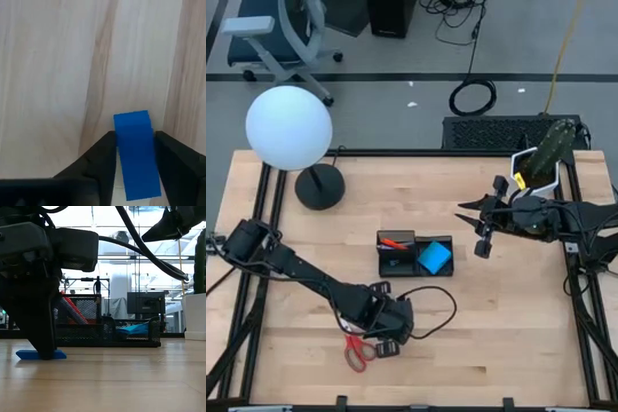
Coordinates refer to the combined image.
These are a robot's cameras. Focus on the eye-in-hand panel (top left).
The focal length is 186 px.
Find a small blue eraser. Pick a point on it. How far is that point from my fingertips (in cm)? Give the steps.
Where the fingertips would meet: pixel (133, 137), depth ≈ 11.0 cm
Small blue eraser: pixel (135, 154), depth ≈ 9.5 cm
Ahead = object depth − fingertip depth = 9.5 − 11.0 = -1.5 cm
Right of the fingertips ≈ 0.0 cm
Down from the fingertips ≈ 0.6 cm
Distance = √(ahead² + right² + down²) = √((-1.5)² + 0.0² + 0.6²) = 1.6 cm
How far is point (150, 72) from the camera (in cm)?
10.3
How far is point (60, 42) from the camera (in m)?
0.101
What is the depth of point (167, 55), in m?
0.103
